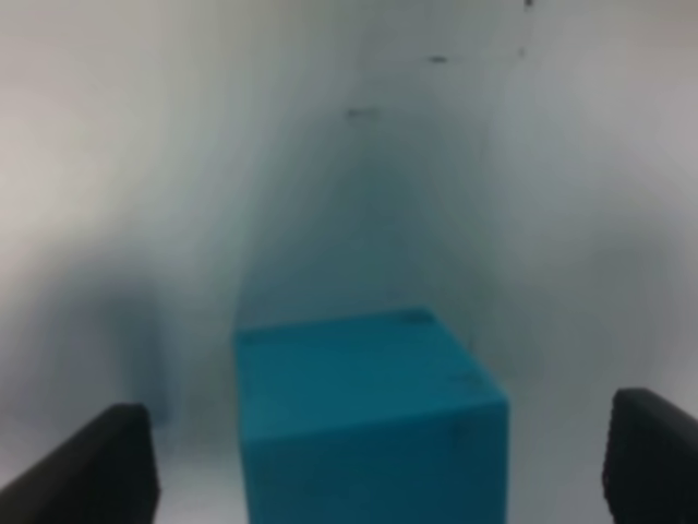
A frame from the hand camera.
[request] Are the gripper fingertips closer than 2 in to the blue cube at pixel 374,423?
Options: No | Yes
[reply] Yes
